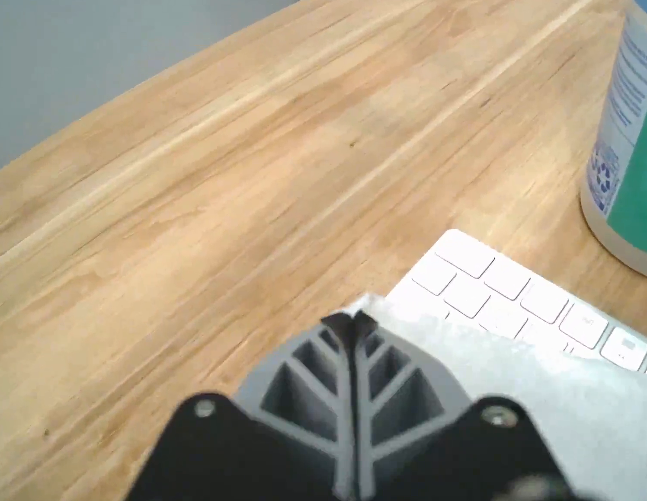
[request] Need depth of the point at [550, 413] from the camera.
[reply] 15 cm
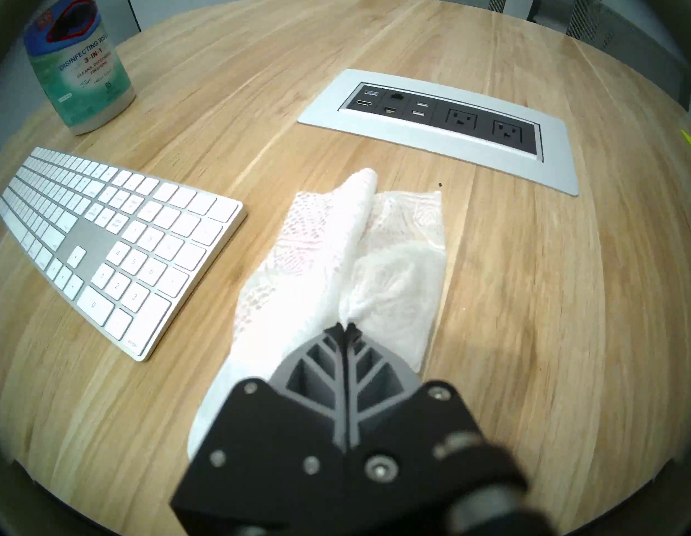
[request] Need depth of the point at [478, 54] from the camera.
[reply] 31 cm
